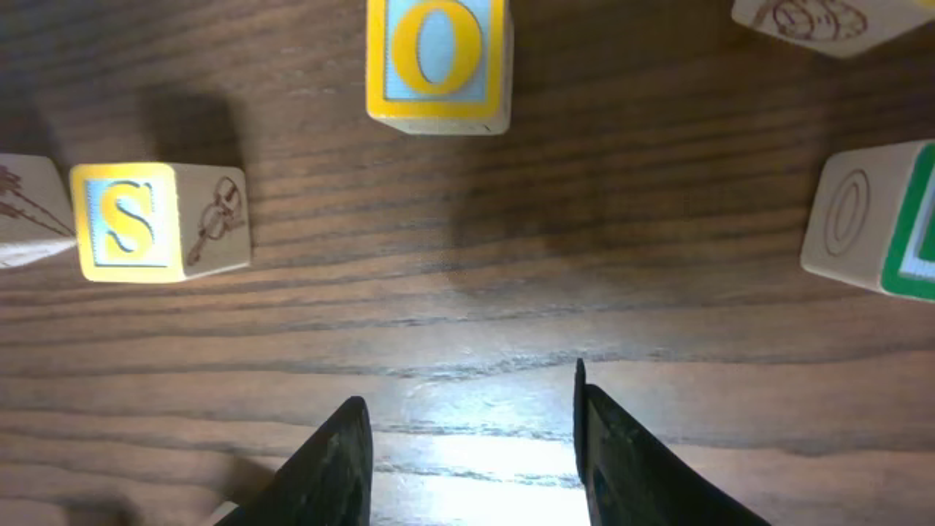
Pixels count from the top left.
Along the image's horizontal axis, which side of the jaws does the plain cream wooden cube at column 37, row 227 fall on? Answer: Left.
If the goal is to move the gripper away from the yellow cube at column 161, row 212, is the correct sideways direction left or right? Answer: Right.
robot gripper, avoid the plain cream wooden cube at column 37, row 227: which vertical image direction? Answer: Down.
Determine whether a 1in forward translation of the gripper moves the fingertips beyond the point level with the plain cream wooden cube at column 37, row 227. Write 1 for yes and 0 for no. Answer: 0
